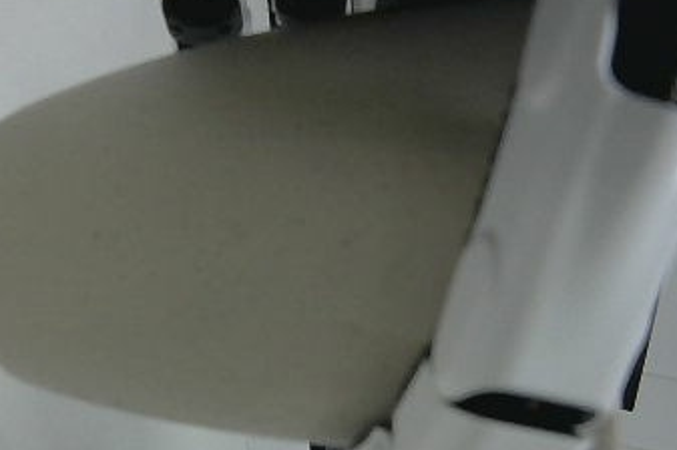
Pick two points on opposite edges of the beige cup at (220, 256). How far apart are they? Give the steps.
True size ~ 5.7 cm
Edge pixels: (195, 425), (253, 38)
Apparent size = sqrt((253 - 195)**2 + (425 - 38)**2) = 391 px
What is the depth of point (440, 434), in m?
0.096
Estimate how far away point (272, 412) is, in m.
0.124
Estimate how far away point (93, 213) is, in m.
0.130
